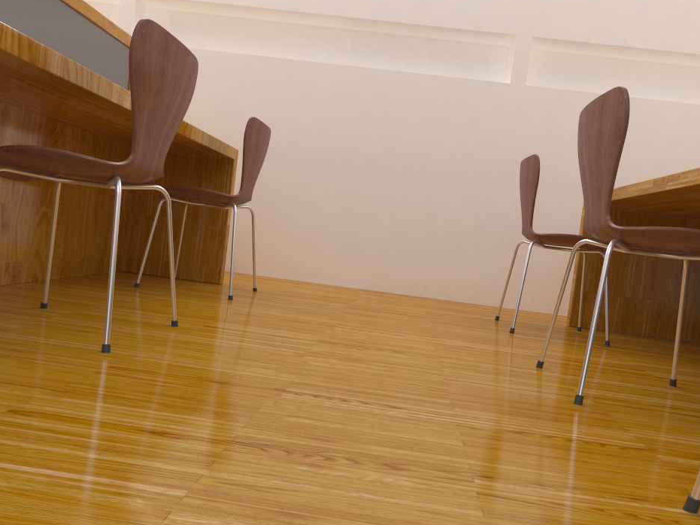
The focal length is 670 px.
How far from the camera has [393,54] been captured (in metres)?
3.85

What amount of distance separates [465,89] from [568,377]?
89.0 inches

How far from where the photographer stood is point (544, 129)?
3.59 metres

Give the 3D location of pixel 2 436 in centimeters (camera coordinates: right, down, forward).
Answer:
(-43, 21, 83)

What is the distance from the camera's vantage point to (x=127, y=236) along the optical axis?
3005 millimetres

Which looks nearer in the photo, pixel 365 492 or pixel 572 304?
pixel 365 492

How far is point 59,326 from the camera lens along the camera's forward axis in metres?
1.57

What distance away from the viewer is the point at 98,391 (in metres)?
1.07

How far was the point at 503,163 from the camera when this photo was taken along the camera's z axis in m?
3.61

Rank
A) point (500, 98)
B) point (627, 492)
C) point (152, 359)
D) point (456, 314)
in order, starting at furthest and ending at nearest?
1. point (500, 98)
2. point (456, 314)
3. point (152, 359)
4. point (627, 492)

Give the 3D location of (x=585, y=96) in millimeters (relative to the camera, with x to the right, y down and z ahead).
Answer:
(1262, -889, 3563)

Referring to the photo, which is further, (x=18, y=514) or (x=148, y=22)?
(x=148, y=22)

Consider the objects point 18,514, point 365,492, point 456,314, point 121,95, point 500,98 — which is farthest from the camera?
point 500,98

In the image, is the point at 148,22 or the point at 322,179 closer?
the point at 148,22

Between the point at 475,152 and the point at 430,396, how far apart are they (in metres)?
2.51

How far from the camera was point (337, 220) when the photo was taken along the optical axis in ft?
12.1

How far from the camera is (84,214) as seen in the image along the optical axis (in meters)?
2.60

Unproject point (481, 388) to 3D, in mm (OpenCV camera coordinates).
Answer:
(289, 276, 1456)

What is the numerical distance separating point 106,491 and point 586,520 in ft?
1.79

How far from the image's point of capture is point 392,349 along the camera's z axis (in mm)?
1826

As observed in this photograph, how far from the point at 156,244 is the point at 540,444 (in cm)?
228

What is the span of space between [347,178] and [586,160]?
84.2 inches

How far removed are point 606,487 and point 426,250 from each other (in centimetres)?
278
